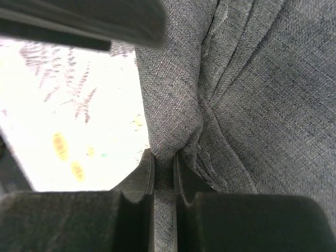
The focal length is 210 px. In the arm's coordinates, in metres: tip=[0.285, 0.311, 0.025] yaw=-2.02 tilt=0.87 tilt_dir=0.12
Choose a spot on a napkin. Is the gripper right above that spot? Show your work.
Napkin: pixel (252, 78)
Spot straight below the gripper: (172, 151)
Gap right in the image ~ 0.054 m
Gap up in the image ~ 0.052 m
Image right, in the arm's axes = (cos(yaw), sin(yaw)) = (cos(-2.02), sin(-2.02)) = (-0.434, -0.901)
Image up, in the arm's axes = (-sin(yaw), cos(yaw)) = (0.901, -0.434)
Move = gap right * image right + gap up * image up = 0.054 * (-0.434, -0.901) + 0.052 * (0.901, -0.434) = (0.023, -0.071) m
Target = tip + move = (0.285, 0.311) + (0.023, -0.071) = (0.308, 0.240) m
Length of the move = sqrt(0.023**2 + (-0.071)**2) = 0.075 m
Lined up (within 0.02 m)? 0.075 >= 0.02, so no
